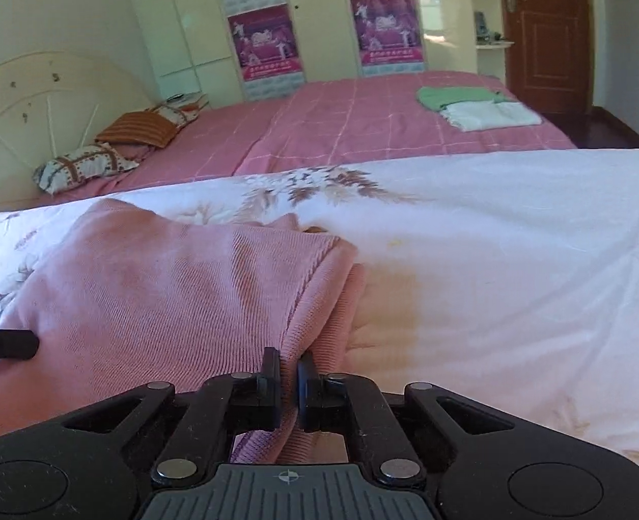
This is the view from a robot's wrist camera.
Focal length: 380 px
Query: Looking from the camera, how much further away is the surface at (311, 177) than the surface at (238, 330)? Tell me briefly.
Result: It's 0.18 metres deeper.
Query: how much farther is the surface at (195, 2) compared to the surface at (258, 121)
Tell me briefly.
Result: Roughly 0.34 metres.
Query: depth of the surface at (335, 47) relative to the surface at (10, 61), how much more
Tell me briefly.
Result: Just about 0.98 metres.
Query: what depth is the surface at (507, 45) at
Tell me briefly.
Result: Depth: 2.02 metres.
Query: From the surface at (195, 2), how far is the surface at (258, 121)? Tell me briefly.
Result: I get 1.14 metres.
